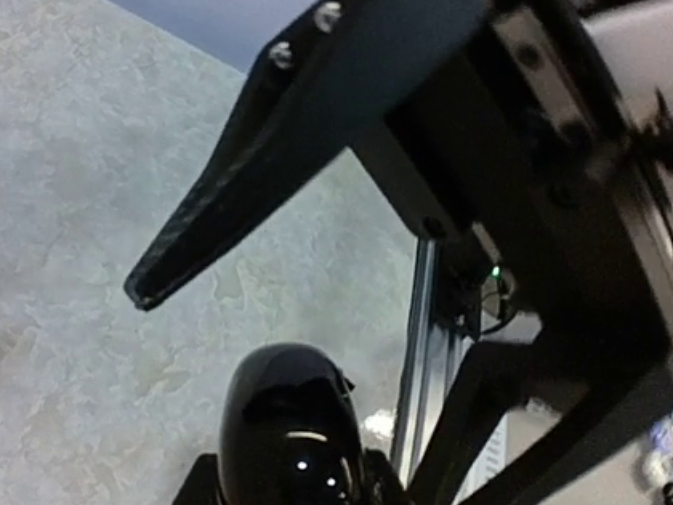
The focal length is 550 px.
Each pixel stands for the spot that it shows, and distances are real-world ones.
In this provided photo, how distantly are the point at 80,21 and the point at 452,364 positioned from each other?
610mm

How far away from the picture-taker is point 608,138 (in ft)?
0.364

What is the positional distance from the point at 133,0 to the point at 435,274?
58.0cm

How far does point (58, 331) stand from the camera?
0.377 meters

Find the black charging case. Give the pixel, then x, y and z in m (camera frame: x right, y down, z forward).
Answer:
(286, 452), at (-0.007, 0.030, 0.077)

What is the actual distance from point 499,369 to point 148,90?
21.72 inches

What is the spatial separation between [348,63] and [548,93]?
0.167ft

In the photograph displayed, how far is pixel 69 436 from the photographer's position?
1.107 feet

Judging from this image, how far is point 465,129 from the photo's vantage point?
12.3cm

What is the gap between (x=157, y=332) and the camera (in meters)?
0.424

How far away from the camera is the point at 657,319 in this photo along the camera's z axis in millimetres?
114

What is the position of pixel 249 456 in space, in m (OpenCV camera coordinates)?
(-0.013, 0.031, 0.078)

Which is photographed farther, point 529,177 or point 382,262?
point 382,262

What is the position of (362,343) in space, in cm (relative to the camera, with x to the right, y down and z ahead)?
(2.6, 8.9, 52.9)

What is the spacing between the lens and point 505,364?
0.153 metres

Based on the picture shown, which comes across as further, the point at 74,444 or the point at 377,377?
the point at 377,377

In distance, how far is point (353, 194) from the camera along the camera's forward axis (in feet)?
2.170

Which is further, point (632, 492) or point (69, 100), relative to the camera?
point (632, 492)
